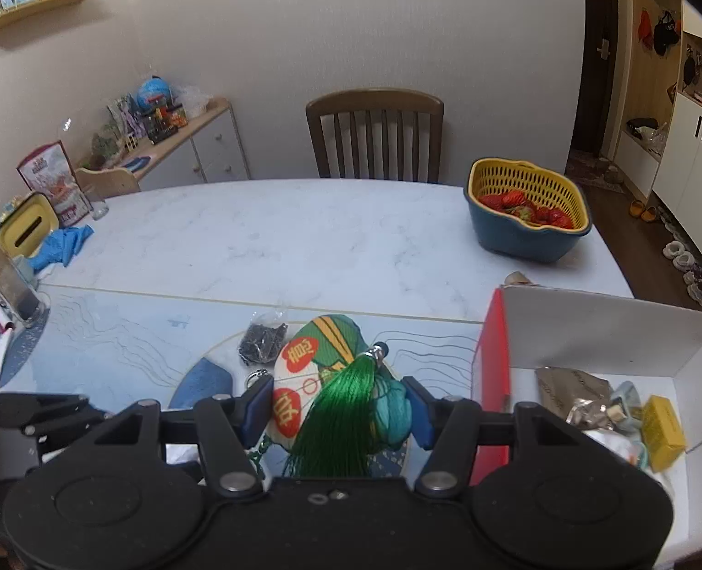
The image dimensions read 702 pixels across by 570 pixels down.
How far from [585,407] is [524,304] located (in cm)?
10.5

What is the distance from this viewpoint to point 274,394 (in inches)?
5.12

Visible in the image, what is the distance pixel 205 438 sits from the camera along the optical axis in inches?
2.68

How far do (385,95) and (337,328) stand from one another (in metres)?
1.075

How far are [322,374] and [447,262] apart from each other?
0.338m

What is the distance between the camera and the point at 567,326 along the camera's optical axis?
0.854ft

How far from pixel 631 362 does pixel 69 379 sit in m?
0.699

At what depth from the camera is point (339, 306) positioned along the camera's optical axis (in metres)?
0.395

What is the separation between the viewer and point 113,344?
381 mm

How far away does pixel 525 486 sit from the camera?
50mm

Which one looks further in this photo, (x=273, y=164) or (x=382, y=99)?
(x=273, y=164)

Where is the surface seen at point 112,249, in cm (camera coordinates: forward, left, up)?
(54.9, 46.6, 7.6)

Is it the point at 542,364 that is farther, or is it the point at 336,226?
the point at 336,226

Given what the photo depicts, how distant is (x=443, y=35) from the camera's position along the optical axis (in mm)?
872

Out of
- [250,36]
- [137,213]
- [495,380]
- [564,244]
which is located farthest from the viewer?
[250,36]

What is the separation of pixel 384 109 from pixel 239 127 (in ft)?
1.925

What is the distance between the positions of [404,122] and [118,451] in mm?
1218

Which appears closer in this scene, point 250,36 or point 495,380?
point 495,380

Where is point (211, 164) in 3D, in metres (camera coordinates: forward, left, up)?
(1.075, 0.484, 0.427)

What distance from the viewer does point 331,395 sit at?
12.1 centimetres

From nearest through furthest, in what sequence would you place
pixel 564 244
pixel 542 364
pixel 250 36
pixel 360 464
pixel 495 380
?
pixel 360 464, pixel 495 380, pixel 542 364, pixel 564 244, pixel 250 36

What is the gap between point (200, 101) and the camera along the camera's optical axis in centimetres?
105.3

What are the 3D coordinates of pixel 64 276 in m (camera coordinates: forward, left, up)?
(0.515, 0.579, 0.027)
